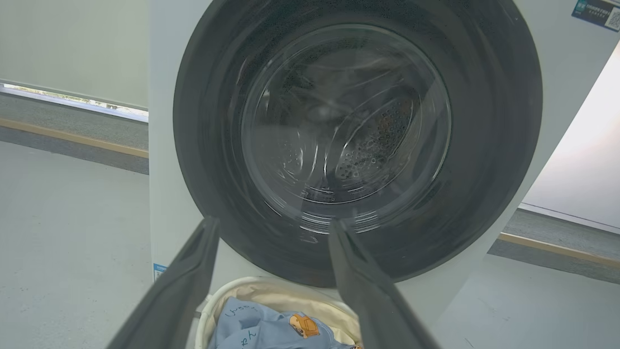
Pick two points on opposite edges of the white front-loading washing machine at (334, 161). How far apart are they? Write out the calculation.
Real size ≈ 61.1 cm
Edge pixels: (149, 161), (545, 161)
Size in the image = 545 − 149 = 396 px
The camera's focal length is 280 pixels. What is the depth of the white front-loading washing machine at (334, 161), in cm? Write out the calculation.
Depth = focal length × real size ÷ size in the image = 280 × 61.1 ÷ 396 = 43.2 cm
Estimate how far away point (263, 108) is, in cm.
42.9
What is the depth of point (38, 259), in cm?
70.9
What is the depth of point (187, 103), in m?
0.390
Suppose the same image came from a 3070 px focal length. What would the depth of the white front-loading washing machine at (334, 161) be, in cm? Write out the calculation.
Depth = focal length × real size ÷ size in the image = 3070 × 61.1 ÷ 396 = 473.7 cm
